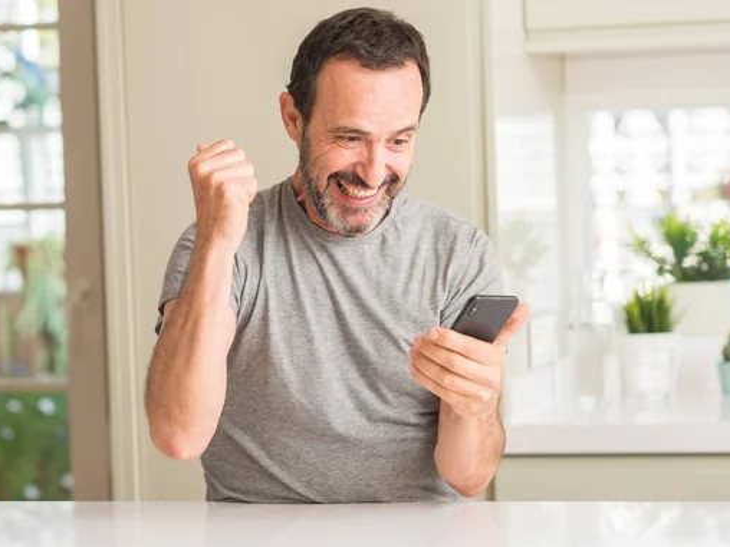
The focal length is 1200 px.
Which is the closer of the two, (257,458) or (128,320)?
(257,458)

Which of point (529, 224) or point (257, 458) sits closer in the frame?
point (257, 458)

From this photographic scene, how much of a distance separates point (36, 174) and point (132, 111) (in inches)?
14.6

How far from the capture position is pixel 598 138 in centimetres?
301

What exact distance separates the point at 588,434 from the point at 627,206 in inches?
39.1

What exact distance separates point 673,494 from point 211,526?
3.59 feet

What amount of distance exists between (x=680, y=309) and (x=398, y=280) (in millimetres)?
1326

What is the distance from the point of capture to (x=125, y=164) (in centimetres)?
245

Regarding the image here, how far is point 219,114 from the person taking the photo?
242 centimetres

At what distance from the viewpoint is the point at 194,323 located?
5.05 feet

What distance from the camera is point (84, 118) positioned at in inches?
98.7

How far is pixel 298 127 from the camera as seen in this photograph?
1.76m

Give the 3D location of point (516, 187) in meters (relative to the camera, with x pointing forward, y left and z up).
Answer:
(2.45, -0.31, 0.18)

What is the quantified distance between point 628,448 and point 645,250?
2.90ft

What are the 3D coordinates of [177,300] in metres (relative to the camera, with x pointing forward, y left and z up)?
(1.59, 0.25, -0.04)

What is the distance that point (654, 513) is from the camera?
135cm

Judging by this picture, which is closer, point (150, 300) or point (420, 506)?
point (420, 506)

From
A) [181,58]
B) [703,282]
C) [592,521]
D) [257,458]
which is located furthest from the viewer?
[703,282]

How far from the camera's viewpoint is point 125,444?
2477mm

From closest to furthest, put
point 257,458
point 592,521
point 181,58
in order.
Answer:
point 592,521 < point 257,458 < point 181,58

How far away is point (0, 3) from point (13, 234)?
0.52 m

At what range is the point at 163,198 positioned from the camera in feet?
8.02

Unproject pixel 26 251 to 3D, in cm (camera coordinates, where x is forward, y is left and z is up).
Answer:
(271, 77, 5)
